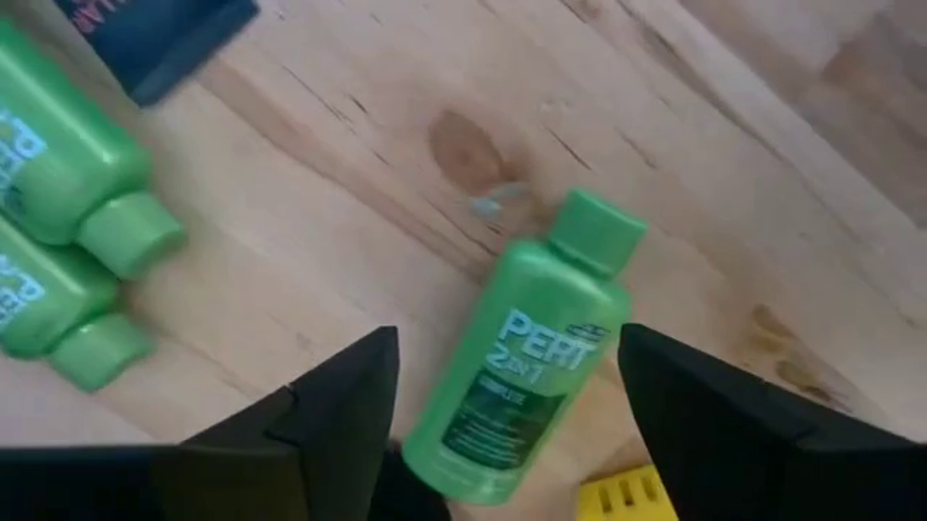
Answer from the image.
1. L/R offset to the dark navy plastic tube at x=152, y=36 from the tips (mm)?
97 millimeters left, approximately.
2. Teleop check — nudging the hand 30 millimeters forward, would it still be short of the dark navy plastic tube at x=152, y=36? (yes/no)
yes
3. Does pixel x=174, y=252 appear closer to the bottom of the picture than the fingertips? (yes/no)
No.
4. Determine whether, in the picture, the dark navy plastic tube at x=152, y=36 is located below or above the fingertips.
In the picture, the dark navy plastic tube at x=152, y=36 is above the fingertips.
